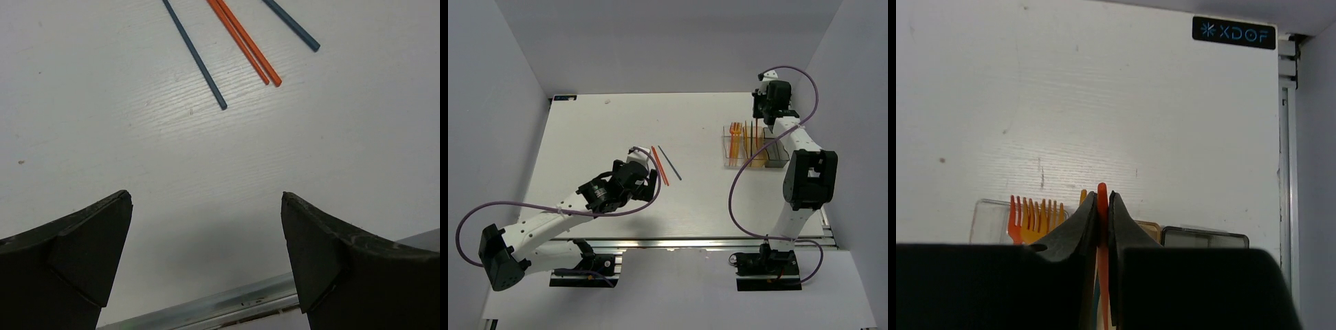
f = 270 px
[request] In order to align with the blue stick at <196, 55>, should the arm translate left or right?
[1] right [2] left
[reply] 2
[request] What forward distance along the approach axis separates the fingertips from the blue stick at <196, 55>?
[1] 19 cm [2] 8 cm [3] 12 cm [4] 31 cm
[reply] 1
